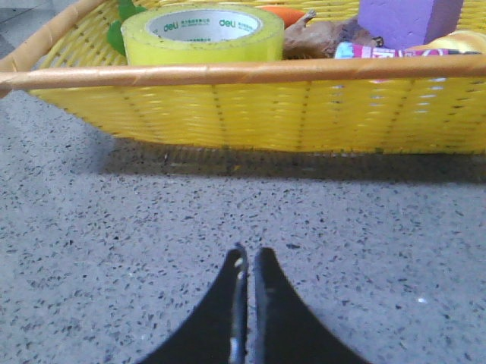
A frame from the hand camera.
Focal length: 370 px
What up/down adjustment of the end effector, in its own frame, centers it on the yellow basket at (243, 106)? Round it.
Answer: Up: 4 centimeters.
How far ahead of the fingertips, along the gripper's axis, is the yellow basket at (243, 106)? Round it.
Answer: ~9 centimeters.
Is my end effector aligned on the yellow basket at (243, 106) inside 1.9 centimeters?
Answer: No.
